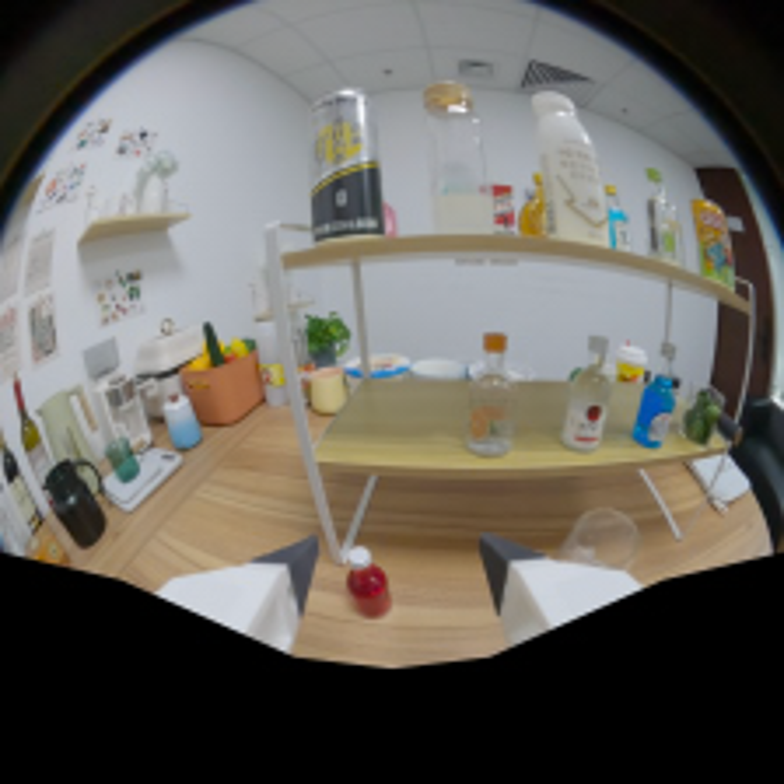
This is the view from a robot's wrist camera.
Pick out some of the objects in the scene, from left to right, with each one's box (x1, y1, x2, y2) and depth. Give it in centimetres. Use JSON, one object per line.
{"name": "orange basket", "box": [178, 350, 266, 424], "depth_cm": 62.7}
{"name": "white bottle", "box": [256, 322, 287, 406], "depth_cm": 72.5}
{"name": "two-tier wooden shelf", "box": [266, 224, 752, 564], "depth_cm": 30.2}
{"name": "green potted plant", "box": [304, 312, 350, 368], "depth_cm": 141.9}
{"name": "black and silver can", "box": [312, 88, 385, 242], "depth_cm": 16.3}
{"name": "red bottle", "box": [346, 546, 392, 616], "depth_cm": 22.5}
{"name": "clear glass bottle", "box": [424, 80, 494, 234], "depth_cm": 17.2}
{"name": "clear glass bottle", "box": [466, 332, 514, 455], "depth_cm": 21.9}
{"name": "clear glass bottle", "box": [518, 172, 546, 238], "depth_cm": 25.5}
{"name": "clear glass cup", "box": [556, 508, 640, 570], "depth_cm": 18.9}
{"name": "clear glass bottle", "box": [560, 336, 612, 452], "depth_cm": 20.7}
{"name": "clear glass bottle", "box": [606, 186, 630, 252], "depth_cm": 21.9}

